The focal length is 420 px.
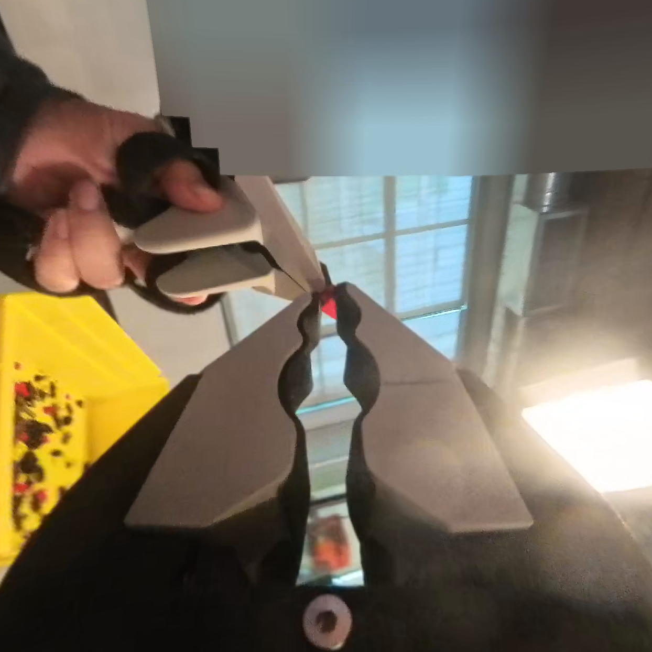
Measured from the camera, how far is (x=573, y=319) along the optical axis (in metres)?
2.864

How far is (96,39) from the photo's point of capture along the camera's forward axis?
219.0 cm

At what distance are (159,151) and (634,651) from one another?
202 millimetres

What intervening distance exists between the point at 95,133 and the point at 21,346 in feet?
1.003

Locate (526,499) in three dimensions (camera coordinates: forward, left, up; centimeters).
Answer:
(6.8, -3.2, -2.8)

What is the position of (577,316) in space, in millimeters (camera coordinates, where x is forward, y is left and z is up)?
(2831, -1702, 74)

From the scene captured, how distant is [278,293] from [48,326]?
0.318m

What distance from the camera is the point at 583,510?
6.6 centimetres

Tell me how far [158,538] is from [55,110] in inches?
8.44

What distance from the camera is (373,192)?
10.077 feet

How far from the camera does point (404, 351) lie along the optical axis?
102 mm

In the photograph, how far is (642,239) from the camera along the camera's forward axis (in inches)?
92.29

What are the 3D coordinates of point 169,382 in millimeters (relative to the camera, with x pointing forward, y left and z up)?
(3211, 1184, -421)

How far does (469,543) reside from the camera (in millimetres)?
62

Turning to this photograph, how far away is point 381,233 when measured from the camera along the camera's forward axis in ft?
10.669

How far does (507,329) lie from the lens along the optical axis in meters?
3.056

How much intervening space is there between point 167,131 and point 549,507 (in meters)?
0.210
